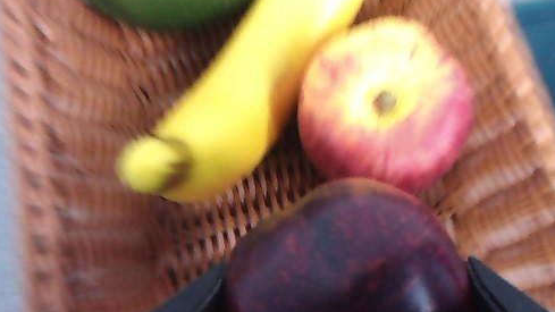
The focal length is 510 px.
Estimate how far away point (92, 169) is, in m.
0.201
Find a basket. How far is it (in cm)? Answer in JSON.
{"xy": [92, 79], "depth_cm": 22.1}
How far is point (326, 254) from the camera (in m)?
0.096
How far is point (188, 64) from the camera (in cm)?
25.9
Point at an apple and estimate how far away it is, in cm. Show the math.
Location: (387, 108)
Edges: (302, 88), (472, 116)
Size in the image = sqrt((472 - 302)^2 + (116 - 88)^2) = 172 px
True size ≈ 6.6 cm
Depth = focal length * true size / size in the image = 510 * 6.6 / 172 = 19.6 cm
